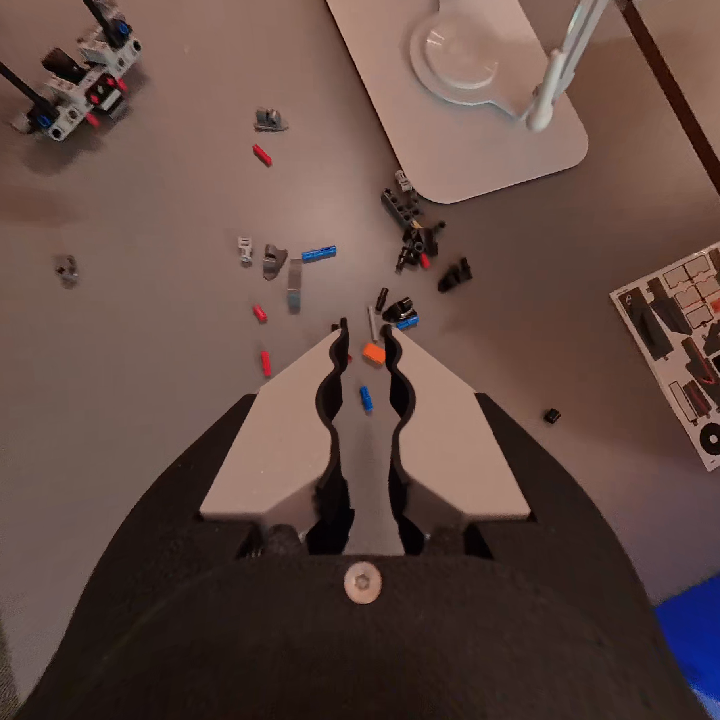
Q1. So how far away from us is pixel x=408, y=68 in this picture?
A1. 25.7 centimetres

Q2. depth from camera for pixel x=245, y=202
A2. 22.5 centimetres

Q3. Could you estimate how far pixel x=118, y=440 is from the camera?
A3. 19.0 centimetres

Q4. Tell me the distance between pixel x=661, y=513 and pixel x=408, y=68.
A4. 38.6 centimetres

